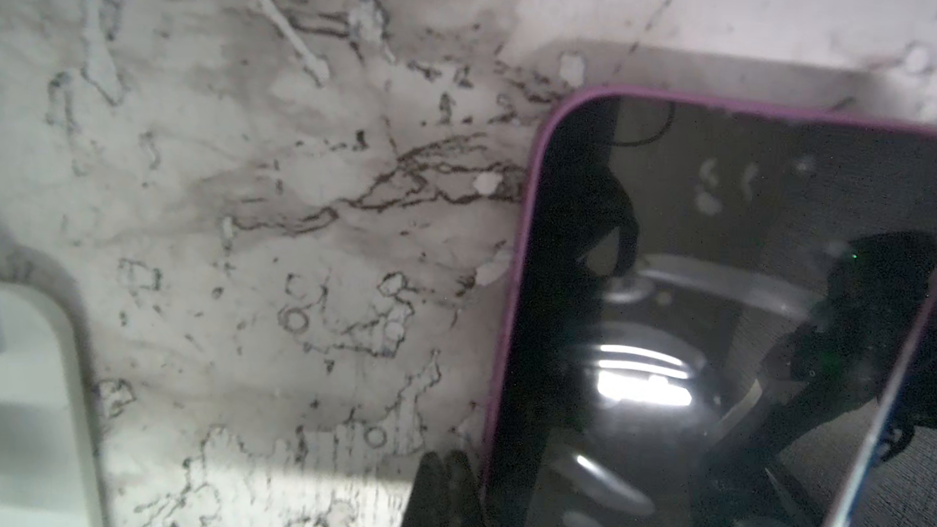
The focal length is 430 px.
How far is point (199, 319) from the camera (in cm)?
9.1
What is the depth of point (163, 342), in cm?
9.2
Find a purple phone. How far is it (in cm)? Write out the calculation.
Location: (736, 249)
Endpoints: (502, 333), (898, 394)
Size in the image = √((898 − 502)² + (394 − 333)²) = 401 px
Real size ≈ 7.6 cm
Distance from the camera = focal length × real size ÷ size in the image = 430 × 7.6 ÷ 401 = 8.1 cm
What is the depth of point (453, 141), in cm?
8.0
